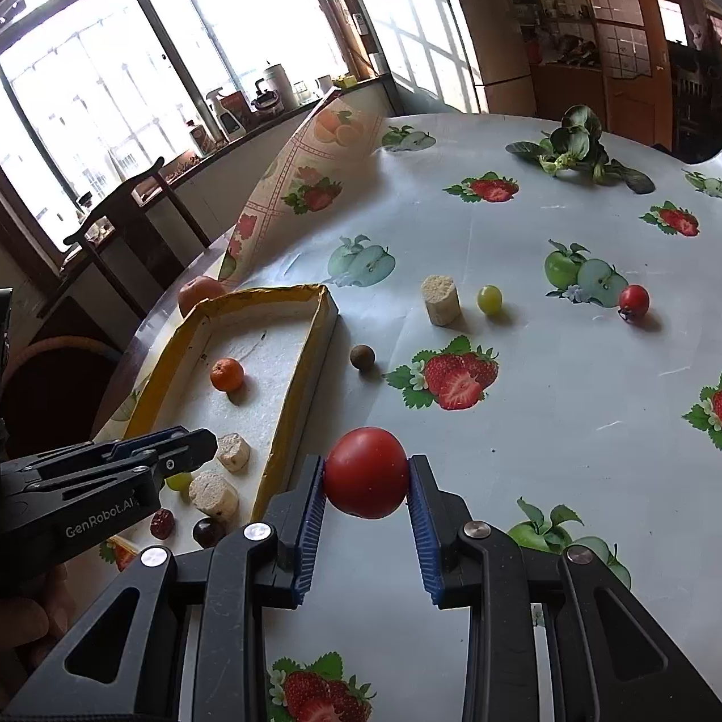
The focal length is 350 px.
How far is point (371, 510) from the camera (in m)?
0.109
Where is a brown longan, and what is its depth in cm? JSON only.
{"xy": [362, 358], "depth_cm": 29.6}
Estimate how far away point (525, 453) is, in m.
0.216
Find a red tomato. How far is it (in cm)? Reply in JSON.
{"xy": [367, 473], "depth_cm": 10.8}
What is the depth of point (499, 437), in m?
0.231
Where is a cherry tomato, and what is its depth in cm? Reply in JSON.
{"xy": [634, 301], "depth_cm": 22.9}
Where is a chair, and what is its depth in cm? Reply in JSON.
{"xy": [139, 223], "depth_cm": 96.3}
